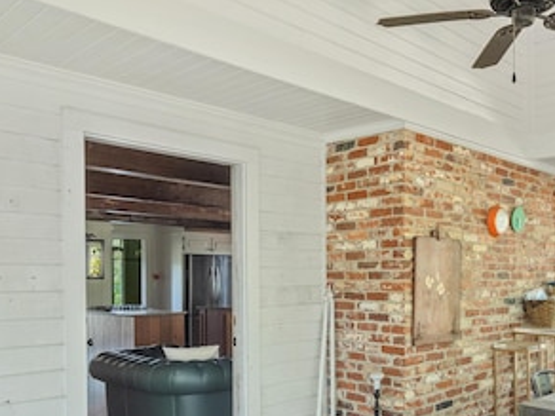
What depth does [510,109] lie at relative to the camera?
4.45 metres

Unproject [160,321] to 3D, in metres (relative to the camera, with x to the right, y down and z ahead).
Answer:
(-1.66, 1.74, 8.84)

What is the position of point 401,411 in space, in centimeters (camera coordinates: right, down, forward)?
(83, 136, 354)

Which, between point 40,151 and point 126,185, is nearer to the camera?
point 40,151

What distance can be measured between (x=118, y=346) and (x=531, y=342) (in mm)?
6228

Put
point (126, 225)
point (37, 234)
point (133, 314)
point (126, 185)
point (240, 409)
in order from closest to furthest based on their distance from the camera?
1. point (37, 234)
2. point (240, 409)
3. point (126, 185)
4. point (133, 314)
5. point (126, 225)

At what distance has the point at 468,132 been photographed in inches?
160

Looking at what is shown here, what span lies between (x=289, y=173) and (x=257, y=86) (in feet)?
3.13

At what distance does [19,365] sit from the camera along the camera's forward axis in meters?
2.99

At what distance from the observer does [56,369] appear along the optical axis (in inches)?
121

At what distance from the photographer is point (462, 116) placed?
4.00 meters

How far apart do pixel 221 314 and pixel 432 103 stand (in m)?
6.44

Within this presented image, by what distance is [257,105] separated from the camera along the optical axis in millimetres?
3602

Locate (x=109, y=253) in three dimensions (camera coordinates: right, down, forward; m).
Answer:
(-2.71, 0.83, 10.33)

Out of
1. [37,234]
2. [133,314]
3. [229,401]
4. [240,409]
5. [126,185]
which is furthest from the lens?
[133,314]

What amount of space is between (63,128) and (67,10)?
810 mm

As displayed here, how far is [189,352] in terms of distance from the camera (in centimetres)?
486

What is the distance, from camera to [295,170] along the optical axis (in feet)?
13.5

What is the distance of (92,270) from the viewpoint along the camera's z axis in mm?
10068

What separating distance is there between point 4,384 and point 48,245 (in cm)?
69

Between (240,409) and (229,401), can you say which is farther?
(229,401)

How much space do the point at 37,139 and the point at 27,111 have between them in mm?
138

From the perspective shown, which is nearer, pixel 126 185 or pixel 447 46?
pixel 447 46
